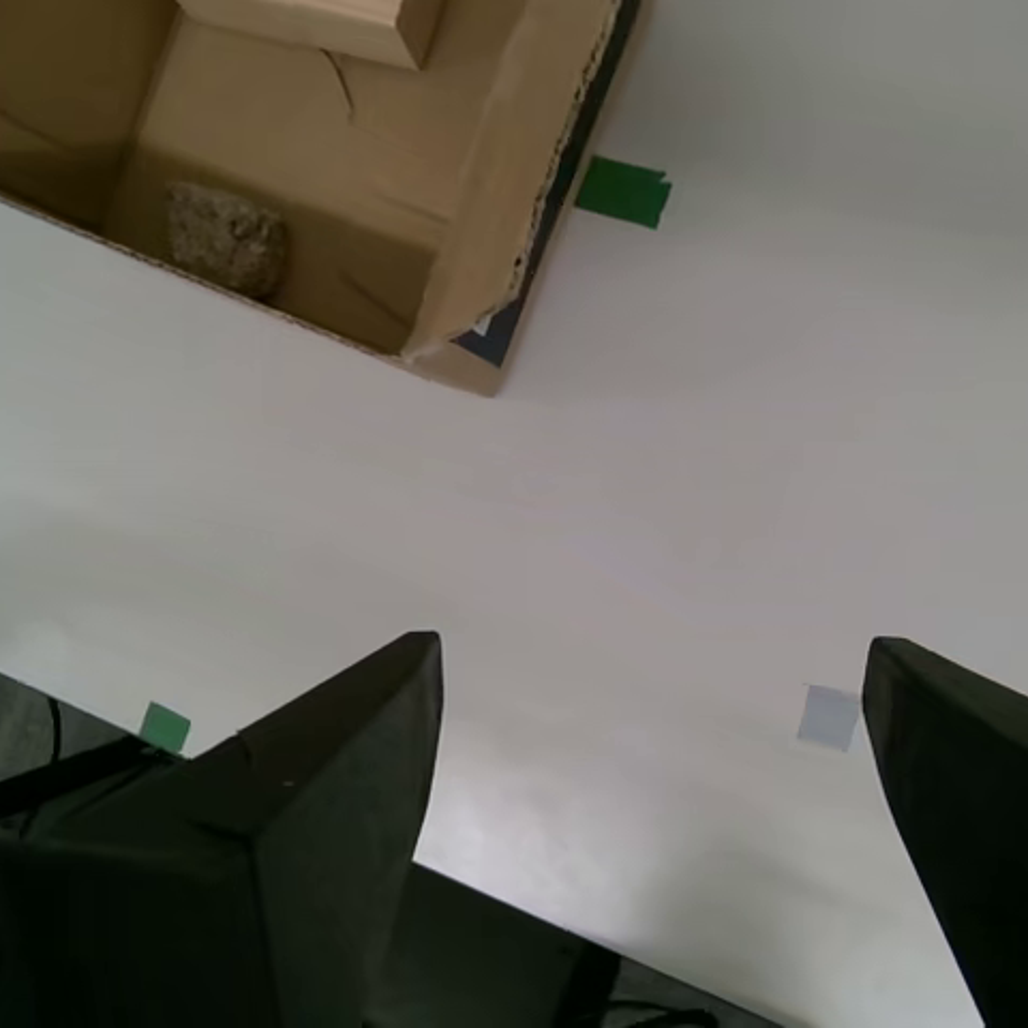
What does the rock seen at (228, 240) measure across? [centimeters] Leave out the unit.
4.1

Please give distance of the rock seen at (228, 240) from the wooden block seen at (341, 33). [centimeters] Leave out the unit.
10.6

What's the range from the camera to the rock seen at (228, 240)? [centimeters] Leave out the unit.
38.6

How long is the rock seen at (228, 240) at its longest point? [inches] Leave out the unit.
2.3

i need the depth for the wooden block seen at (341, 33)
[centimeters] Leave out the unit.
37.1

